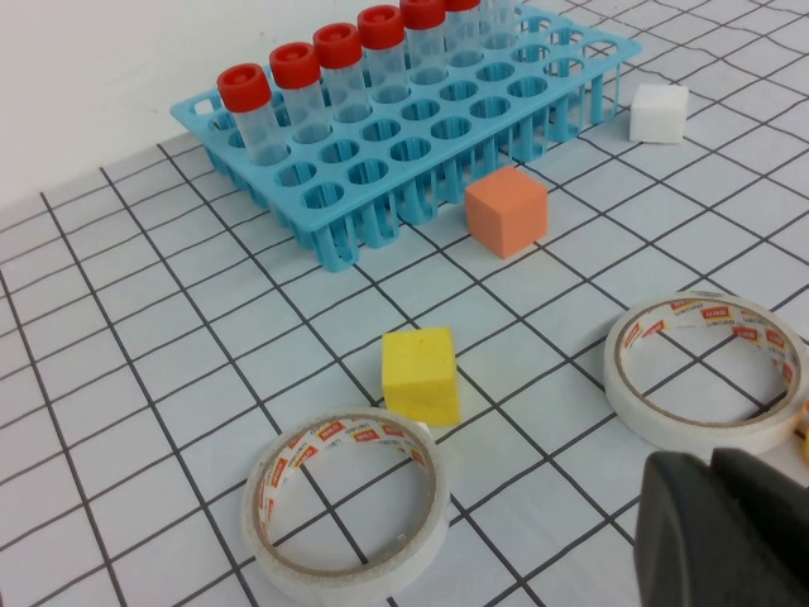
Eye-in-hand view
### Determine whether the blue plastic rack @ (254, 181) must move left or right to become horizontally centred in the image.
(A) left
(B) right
(B) right

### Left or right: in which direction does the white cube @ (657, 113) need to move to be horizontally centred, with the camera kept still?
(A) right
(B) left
(B) left

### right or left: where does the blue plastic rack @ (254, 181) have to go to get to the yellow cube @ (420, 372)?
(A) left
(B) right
(B) right

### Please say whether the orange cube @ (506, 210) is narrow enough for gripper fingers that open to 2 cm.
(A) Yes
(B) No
(B) No

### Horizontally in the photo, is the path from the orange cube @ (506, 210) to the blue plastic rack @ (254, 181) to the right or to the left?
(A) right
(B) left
(B) left

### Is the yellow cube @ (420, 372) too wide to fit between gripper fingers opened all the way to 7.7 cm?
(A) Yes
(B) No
(B) No

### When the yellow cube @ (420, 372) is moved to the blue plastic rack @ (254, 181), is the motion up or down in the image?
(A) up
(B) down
(A) up

